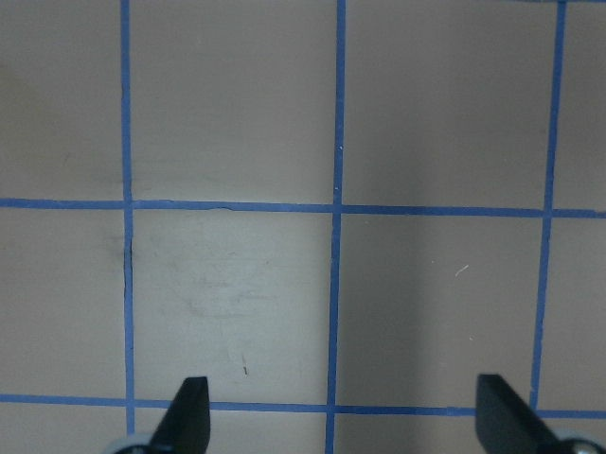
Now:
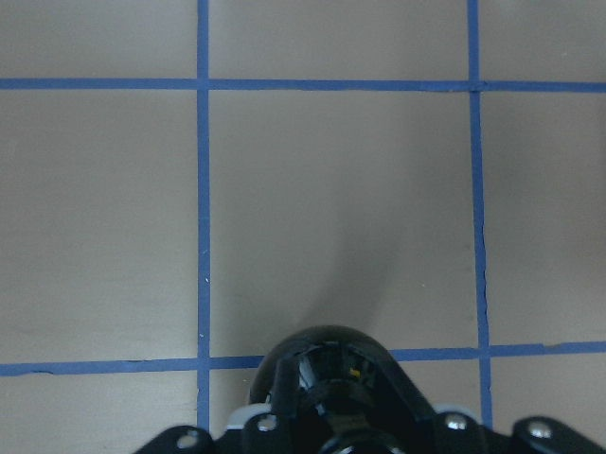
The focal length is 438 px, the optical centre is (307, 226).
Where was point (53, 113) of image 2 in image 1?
[229, 15]
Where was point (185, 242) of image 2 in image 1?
[326, 118]
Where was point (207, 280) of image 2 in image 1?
[341, 147]
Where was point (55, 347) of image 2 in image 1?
[232, 191]
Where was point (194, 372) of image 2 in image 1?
[330, 214]
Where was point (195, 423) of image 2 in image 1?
[329, 252]
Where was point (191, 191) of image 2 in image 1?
[332, 79]
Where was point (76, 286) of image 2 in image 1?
[247, 148]
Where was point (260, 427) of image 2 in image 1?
on the gripper
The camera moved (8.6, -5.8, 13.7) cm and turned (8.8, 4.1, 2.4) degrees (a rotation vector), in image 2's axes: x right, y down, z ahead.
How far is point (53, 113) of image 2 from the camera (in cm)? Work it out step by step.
Same point in image 1: (229, 15)
Lens distortion: small
With the camera's turn undone = (229, 15) rotated by (-8.8, -4.1, -2.4) degrees = (195, 94)
Disparity in x = 195 - 53 = 142 px
Pixels from centre = 195 - 307 = -112 px
Depth = (focal length * move right - pixels from centre * move ahead) / disparity = (438 * 8.6 - (-112) * 13.7) / 142 = (3766.8 - (-1534.4)) / 142 = 5301.2 / 142 = 37.3 cm
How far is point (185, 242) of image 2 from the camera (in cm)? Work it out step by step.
Same point in image 1: (326, 118)
Lens distortion: small
With the camera's turn undone = (326, 118) rotated by (-8.8, -4.1, -2.4) degrees = (291, 187)
Disparity in x = 291 - 185 = 106 px
Pixels from centre = 291 - 307 = -16 px
Depth = (focal length * move right - pixels from centre * move ahead) / disparity = (438 * 8.6 - (-16) * 13.7) / 106 = (3766.8 - (-219.2)) / 106 = 3986 / 106 = 37.6 cm
